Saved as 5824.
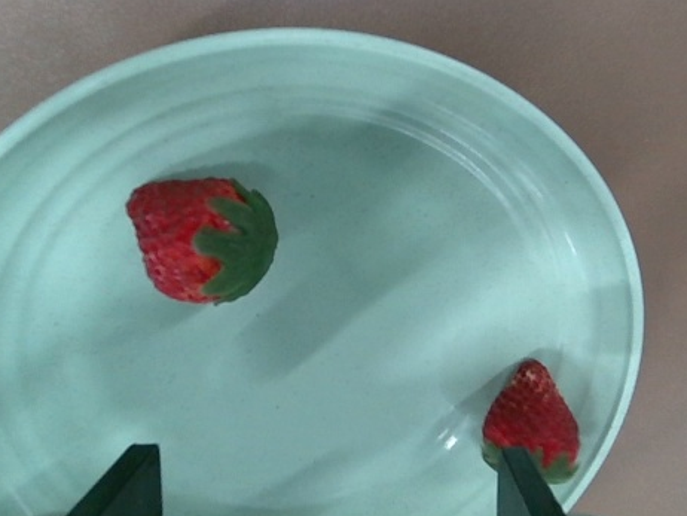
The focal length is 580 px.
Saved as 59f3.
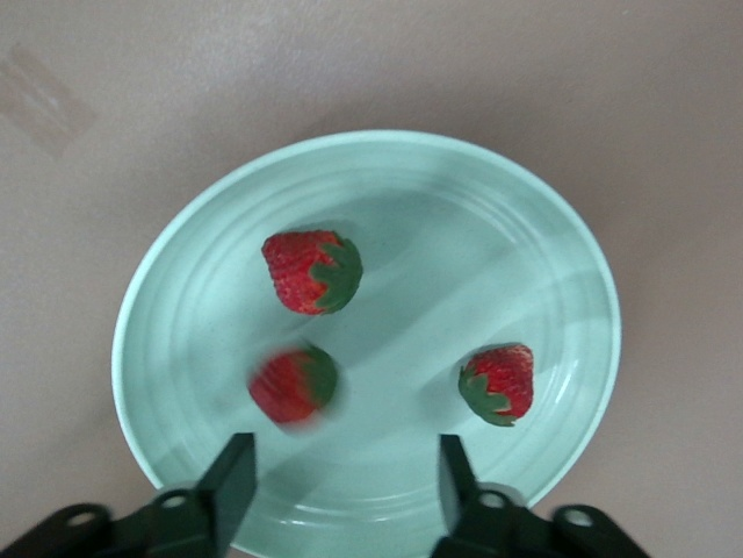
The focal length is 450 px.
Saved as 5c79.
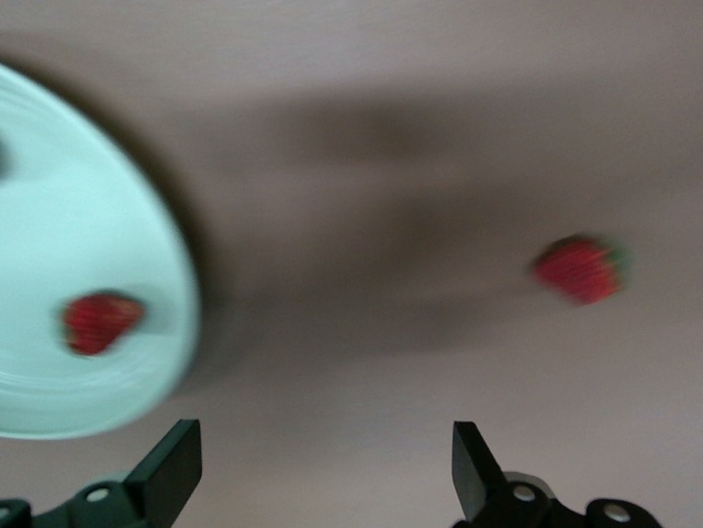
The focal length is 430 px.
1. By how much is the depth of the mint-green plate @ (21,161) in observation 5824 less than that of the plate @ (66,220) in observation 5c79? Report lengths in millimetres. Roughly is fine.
77 mm
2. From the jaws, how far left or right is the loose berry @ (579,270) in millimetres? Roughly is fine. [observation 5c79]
right by 119 mm
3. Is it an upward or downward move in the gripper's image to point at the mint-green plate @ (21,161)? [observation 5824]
up
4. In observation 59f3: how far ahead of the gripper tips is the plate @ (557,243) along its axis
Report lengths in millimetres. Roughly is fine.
13 mm
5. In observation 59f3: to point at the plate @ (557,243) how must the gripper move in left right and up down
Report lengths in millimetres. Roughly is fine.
right by 80 mm / up by 77 mm
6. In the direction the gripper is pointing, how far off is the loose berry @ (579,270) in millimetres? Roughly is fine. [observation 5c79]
47 mm
